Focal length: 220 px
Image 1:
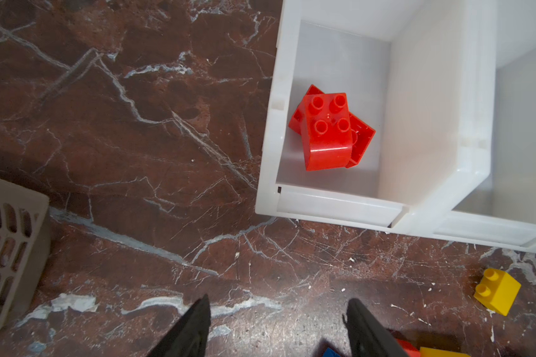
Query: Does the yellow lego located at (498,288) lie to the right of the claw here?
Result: yes
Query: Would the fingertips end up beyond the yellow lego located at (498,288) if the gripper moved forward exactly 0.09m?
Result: yes
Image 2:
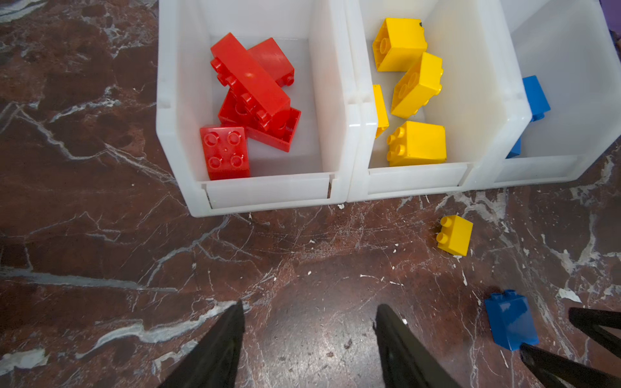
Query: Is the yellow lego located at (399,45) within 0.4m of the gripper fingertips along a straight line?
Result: yes
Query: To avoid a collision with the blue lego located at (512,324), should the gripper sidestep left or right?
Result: left
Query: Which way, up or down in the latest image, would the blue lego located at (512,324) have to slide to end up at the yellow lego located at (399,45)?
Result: up
